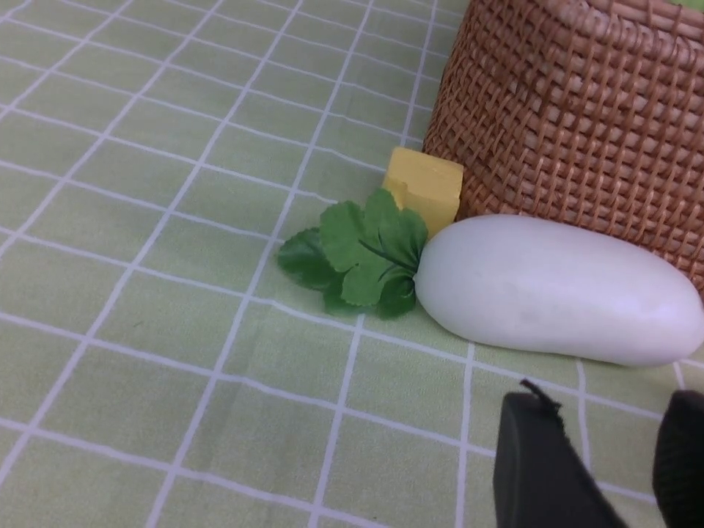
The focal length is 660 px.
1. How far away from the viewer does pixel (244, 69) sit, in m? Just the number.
0.389
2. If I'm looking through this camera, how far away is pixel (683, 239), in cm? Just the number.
29.3
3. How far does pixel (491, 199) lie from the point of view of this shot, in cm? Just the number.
30.5
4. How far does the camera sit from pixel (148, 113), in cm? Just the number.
33.7
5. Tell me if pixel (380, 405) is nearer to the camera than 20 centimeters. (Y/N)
N
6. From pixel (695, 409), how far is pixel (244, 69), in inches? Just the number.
13.2
